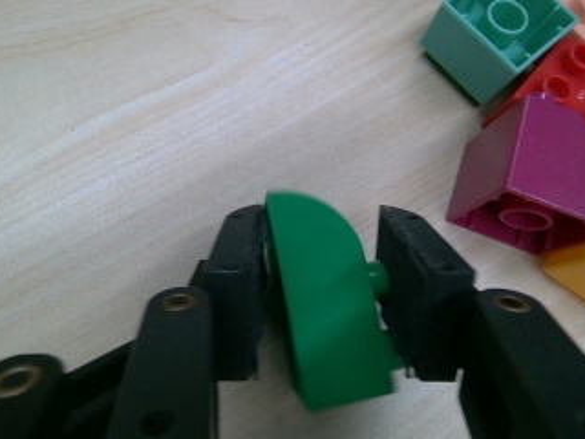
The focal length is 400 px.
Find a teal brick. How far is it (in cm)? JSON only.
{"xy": [489, 35], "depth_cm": 12.4}
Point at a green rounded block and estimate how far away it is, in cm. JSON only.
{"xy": [344, 359], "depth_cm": 8.1}
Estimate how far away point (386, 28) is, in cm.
14.4
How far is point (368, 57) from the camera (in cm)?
14.0
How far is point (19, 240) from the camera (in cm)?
11.4
